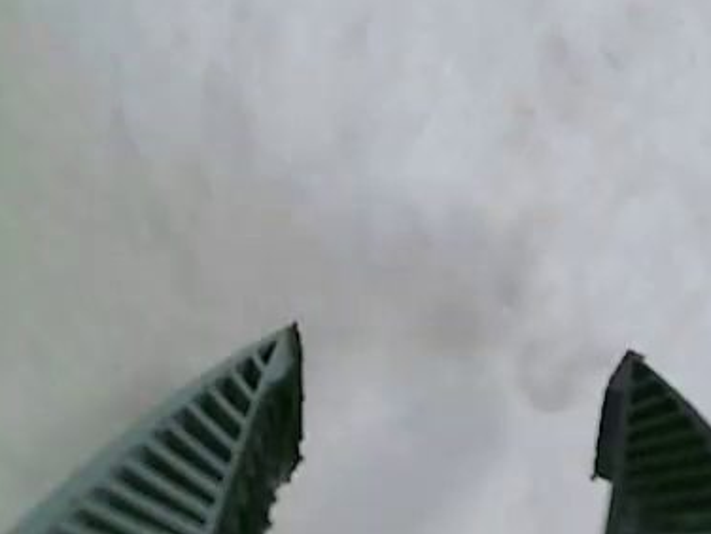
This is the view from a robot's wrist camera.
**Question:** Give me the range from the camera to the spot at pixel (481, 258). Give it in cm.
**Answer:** about 14.2 cm

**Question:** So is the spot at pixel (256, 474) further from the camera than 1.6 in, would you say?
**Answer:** yep

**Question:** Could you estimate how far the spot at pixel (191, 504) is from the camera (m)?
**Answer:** about 0.095 m

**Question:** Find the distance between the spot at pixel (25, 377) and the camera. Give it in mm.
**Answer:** about 151 mm

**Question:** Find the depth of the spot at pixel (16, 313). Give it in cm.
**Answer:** about 15.0 cm

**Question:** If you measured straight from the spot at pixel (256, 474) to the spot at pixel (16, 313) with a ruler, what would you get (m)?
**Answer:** about 0.069 m

